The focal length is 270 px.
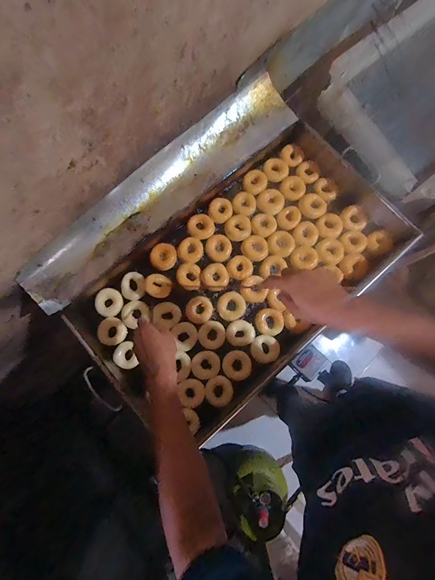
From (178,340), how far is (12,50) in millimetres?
604

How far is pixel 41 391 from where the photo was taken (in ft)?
3.018

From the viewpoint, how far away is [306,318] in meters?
0.463

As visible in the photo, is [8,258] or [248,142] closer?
[8,258]

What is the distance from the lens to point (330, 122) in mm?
900

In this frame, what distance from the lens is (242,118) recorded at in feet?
2.446

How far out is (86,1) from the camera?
337mm

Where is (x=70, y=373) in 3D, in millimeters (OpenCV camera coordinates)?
(-553, 315, 1016)

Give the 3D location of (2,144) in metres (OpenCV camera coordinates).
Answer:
(-0.313, -0.212, 0.394)

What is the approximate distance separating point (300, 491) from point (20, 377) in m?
1.102

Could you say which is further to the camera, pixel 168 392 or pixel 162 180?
pixel 162 180

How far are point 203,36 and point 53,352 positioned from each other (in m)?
1.025

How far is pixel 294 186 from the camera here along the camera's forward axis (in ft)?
2.706

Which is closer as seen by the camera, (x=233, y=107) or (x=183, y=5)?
(x=183, y=5)

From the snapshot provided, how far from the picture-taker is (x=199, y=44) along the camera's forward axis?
51.9 cm

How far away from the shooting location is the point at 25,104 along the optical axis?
0.373 m

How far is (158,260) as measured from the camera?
762 millimetres

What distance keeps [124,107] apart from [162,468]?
2.046ft

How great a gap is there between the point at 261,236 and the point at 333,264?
22.2 centimetres

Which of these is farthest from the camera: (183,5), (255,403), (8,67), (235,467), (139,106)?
(255,403)

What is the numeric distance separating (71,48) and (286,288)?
0.463 m

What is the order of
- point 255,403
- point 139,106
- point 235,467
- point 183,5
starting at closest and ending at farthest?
point 183,5, point 139,106, point 235,467, point 255,403

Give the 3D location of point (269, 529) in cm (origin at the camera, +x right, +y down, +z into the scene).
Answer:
(18.4, 84.7, 95.3)
